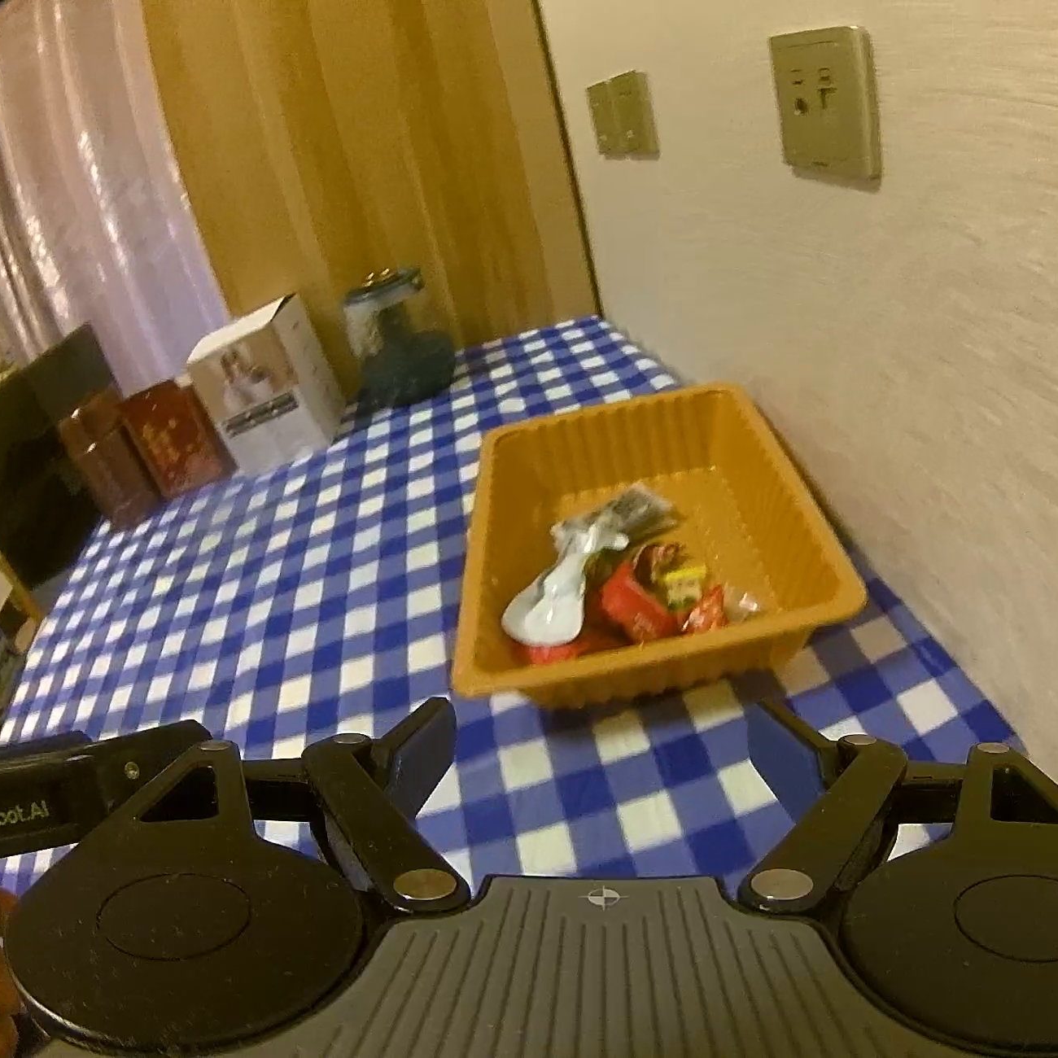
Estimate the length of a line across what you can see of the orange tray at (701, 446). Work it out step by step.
Actual size ≈ 21.5 cm
Edge pixels: (462, 582), (818, 510)
Apparent size = sqrt((818 - 462)^2 + (582 - 510)^2) = 363 px
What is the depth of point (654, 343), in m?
0.69
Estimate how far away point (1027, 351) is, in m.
0.20
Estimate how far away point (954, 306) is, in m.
0.23
